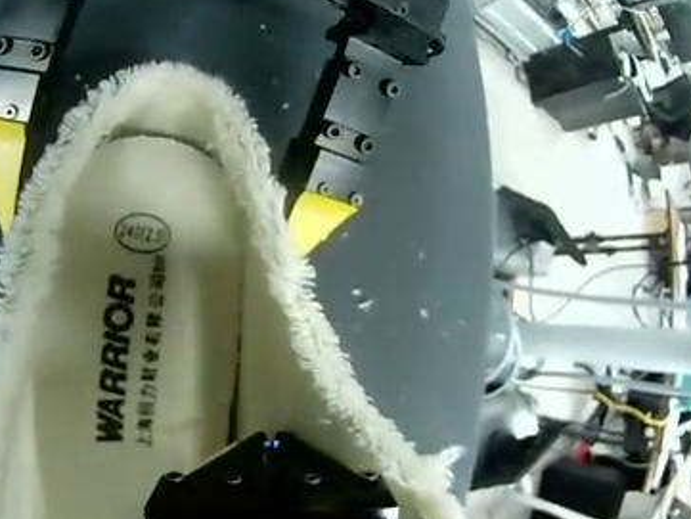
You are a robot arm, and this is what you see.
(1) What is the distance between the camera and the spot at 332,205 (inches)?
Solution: 4.9 inches.
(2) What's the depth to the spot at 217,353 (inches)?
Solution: 4.5 inches.
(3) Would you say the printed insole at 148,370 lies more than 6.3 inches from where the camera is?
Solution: No.
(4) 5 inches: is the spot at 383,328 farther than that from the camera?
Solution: Yes.
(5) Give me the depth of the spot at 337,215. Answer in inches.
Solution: 5.0 inches.
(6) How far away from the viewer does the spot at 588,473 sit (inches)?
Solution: 58.4 inches.
